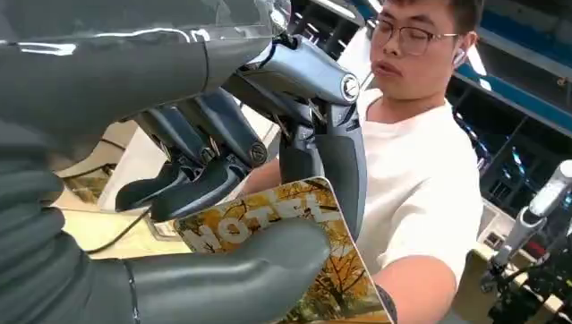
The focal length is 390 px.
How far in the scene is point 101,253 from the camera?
0.44 meters

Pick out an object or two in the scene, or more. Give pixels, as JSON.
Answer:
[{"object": "card", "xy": [328, 279]}]

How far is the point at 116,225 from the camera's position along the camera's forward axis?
1.660ft

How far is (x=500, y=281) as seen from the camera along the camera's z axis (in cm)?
178.8

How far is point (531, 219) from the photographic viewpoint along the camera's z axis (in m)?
1.69

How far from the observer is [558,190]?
1642mm
